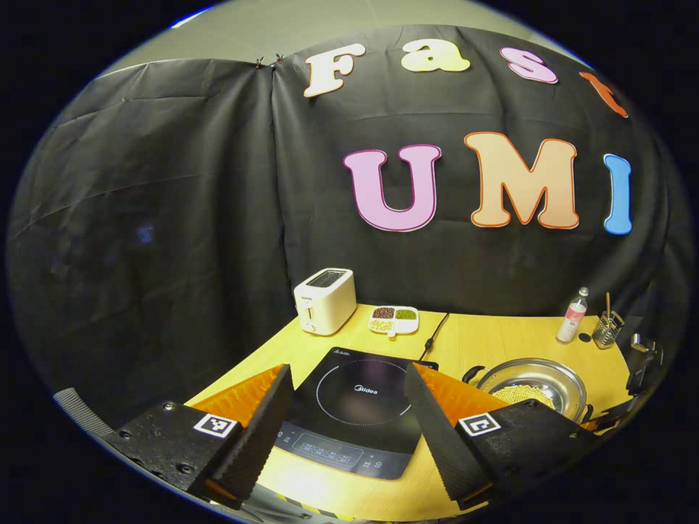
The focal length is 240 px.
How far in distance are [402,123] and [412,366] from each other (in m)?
0.714

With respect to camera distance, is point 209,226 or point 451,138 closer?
point 451,138

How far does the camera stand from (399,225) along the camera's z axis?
69.3 centimetres

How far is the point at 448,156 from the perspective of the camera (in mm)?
551

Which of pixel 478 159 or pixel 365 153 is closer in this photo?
pixel 478 159

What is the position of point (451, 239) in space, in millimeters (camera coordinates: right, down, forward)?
(298, -75, 637)

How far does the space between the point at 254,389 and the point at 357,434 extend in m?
0.310

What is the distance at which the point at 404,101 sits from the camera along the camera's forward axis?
21.30 inches

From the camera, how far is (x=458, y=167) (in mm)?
551

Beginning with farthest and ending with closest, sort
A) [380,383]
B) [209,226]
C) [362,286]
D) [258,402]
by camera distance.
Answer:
[362,286]
[209,226]
[380,383]
[258,402]

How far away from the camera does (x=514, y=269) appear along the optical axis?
22.76 inches

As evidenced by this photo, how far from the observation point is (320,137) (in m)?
0.711

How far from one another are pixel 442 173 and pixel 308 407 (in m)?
0.718

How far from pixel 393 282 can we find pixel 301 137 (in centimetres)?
68.8

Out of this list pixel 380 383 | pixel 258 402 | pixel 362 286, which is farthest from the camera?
pixel 362 286

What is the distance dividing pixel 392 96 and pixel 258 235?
0.736 m

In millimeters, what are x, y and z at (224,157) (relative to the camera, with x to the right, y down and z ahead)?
(-441, -424, 664)

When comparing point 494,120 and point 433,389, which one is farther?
point 494,120

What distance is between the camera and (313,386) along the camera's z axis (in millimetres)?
407

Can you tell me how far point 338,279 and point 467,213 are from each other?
44.9cm

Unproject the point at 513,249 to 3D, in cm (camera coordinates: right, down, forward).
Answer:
(47.9, -4.6, 55.8)

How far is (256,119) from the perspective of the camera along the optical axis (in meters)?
0.719

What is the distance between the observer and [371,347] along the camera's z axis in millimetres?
593
